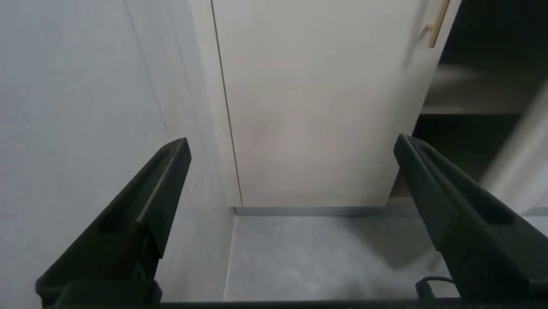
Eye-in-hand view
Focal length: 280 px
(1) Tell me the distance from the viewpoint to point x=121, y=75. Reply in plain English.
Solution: Close to 23.8 cm.
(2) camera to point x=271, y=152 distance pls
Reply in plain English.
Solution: 64.2 cm.
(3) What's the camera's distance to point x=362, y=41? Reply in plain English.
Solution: That's 47.6 cm.
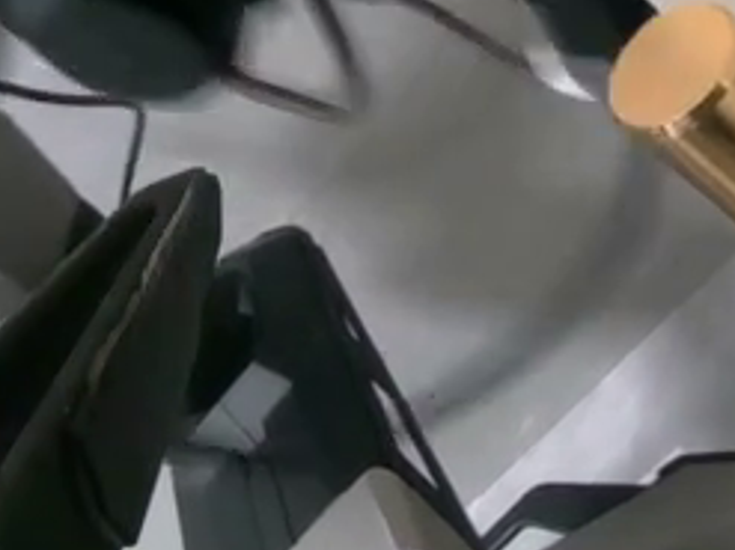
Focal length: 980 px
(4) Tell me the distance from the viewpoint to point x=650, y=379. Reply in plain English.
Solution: Close to 92.1 cm.
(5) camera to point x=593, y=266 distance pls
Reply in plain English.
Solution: 85.6 cm.
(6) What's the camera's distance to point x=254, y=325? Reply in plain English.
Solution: That's 71.1 cm.
